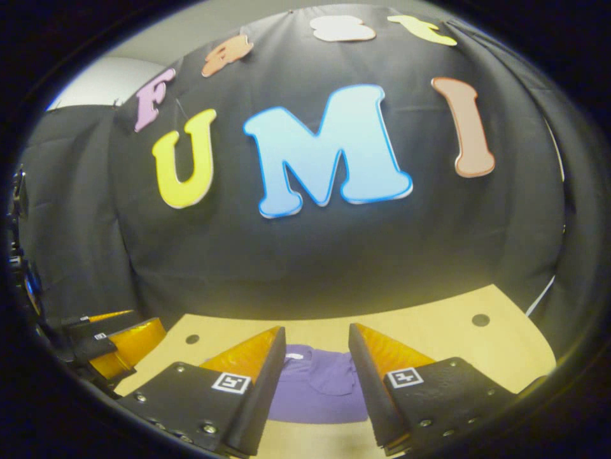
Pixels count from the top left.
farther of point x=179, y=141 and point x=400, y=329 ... point x=179, y=141
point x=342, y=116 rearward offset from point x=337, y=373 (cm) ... 5.6
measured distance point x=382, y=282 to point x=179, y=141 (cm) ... 73.0
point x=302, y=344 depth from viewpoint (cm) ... 44.0
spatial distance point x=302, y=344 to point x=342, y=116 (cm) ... 61.6
